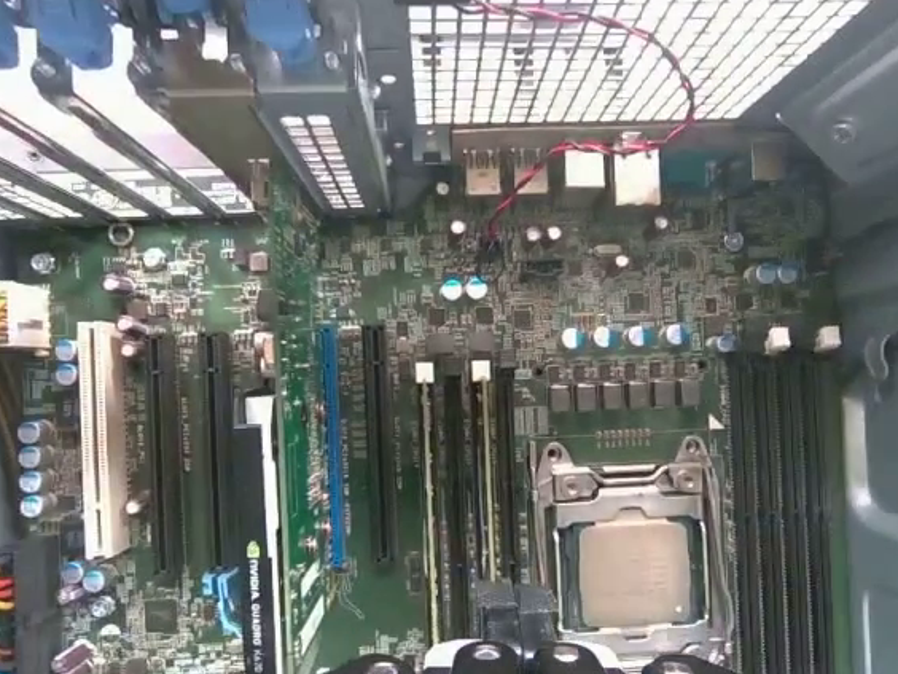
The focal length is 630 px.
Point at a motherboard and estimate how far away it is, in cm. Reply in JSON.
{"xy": [357, 419], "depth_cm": 24.6}
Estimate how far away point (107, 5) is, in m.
0.126
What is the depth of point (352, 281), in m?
0.247
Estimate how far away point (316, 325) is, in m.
0.222
